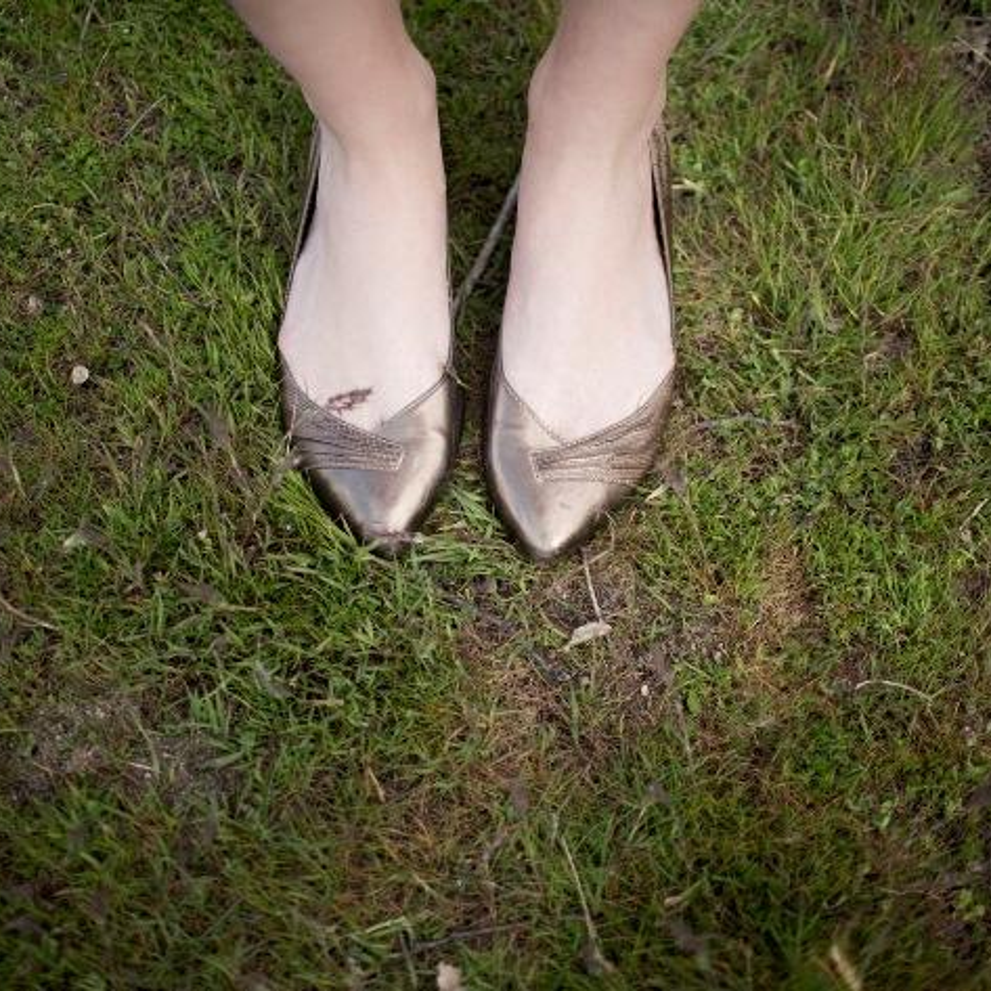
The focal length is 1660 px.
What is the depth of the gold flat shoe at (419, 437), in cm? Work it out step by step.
Opposite edges: (316, 133), (390, 551)
Real size parallel to the image plane: about 19.5 cm
Apparent size = sqrt((390 - 316)^2 + (551 - 133)^2) = 424 px
Distance = focal length * real size / apparent size = 1660 * 19.5 / 424 = 76.3 cm
